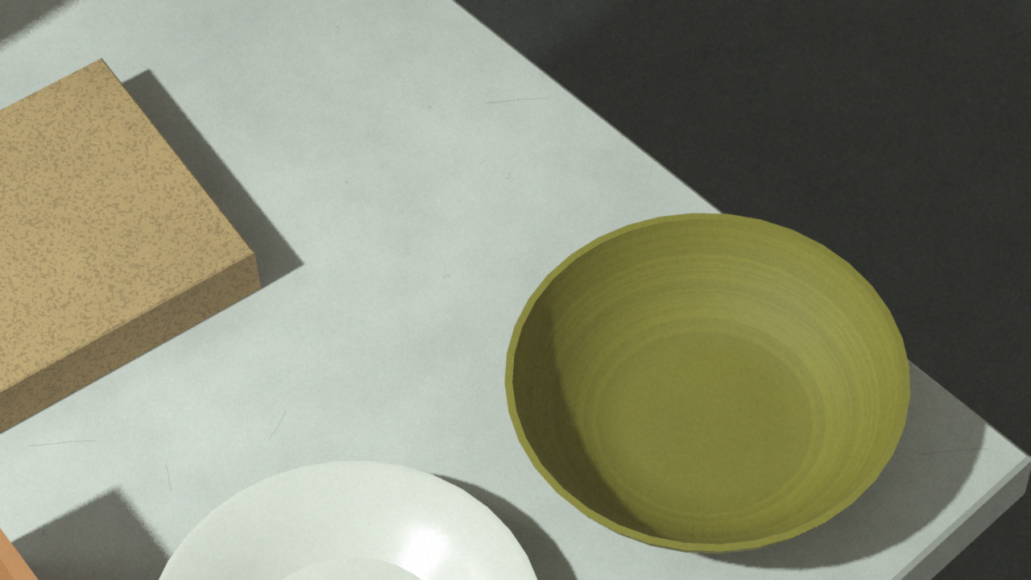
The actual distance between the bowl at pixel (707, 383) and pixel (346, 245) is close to 163 millimeters.
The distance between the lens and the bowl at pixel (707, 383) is 1070 millimeters.
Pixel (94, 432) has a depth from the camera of 1070 millimeters.
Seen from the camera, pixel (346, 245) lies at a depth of 1119 millimeters.
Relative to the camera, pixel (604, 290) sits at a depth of 1077 millimeters.
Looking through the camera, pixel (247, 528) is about 1024 millimeters away.
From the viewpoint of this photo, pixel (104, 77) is 1140 millimeters away.
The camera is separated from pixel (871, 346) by 1052 millimeters.
